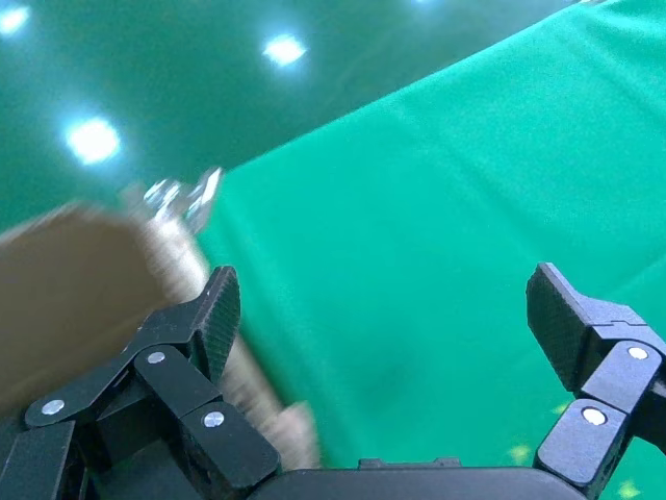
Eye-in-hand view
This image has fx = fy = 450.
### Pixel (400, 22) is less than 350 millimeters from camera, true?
no

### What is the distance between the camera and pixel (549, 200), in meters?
The depth is 0.493 meters.

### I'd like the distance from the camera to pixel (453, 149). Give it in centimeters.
Looks like 51.9 centimeters.

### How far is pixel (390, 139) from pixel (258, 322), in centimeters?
Around 25.6 centimeters, point to point.

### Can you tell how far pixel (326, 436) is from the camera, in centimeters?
39.9 centimeters from the camera.

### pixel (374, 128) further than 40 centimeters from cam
yes

